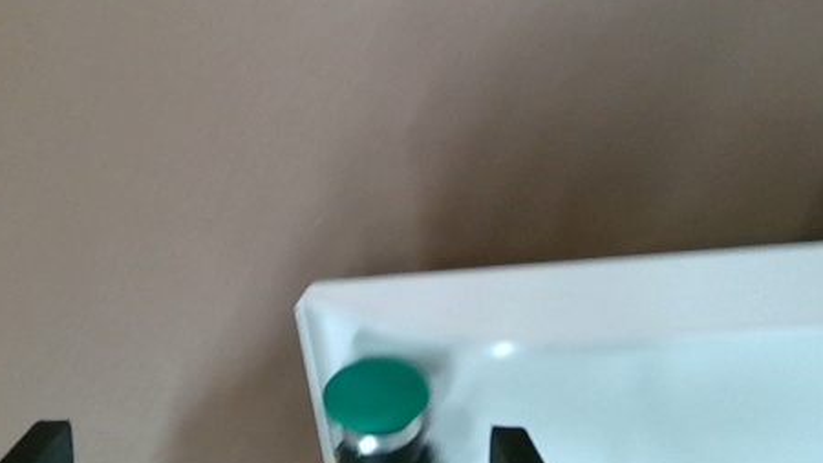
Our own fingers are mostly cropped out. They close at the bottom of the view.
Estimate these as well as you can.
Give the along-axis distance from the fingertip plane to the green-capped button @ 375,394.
Looks like 8.2 cm.

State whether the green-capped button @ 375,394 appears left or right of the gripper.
Right, judging by the image.

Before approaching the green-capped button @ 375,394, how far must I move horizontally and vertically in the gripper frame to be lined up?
It's 2.6 cm to the right and 2.3 cm down in the gripper's frame.

